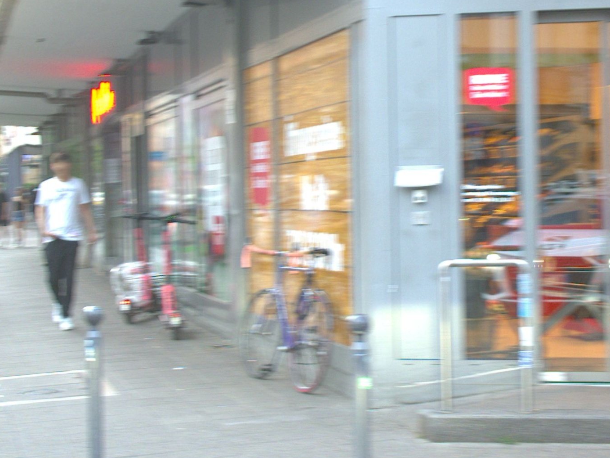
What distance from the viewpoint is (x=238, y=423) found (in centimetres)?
945

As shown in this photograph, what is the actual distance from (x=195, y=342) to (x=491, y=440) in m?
6.21

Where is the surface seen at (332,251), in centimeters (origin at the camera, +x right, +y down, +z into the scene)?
(19, 16, 1077)

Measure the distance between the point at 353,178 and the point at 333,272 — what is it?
32.3 inches

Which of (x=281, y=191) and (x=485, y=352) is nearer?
(x=485, y=352)

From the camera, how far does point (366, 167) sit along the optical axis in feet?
32.8

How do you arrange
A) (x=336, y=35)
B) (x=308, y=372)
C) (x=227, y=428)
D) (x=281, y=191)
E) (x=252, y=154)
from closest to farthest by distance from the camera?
(x=227, y=428) < (x=336, y=35) < (x=308, y=372) < (x=281, y=191) < (x=252, y=154)

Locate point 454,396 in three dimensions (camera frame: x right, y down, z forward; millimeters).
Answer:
(932, 1033, 9616)

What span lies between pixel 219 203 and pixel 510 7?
684 cm

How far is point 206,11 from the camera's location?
16.9 m

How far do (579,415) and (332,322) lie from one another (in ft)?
9.50

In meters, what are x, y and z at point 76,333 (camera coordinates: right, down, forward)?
(-2.38, 1.08, 15.99)

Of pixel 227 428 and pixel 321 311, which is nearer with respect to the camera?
pixel 227 428

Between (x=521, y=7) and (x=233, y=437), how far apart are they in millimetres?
3129

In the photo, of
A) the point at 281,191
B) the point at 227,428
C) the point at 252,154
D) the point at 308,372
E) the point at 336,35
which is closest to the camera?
the point at 227,428

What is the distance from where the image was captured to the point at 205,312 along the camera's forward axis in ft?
54.4

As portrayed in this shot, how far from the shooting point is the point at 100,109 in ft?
95.9

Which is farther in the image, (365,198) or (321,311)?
(321,311)

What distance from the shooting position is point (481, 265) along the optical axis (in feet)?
28.0

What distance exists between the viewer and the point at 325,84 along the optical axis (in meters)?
11.2

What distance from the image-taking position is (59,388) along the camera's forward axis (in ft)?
37.6

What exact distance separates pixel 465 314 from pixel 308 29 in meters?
2.99

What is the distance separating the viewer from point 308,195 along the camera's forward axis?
38.8ft
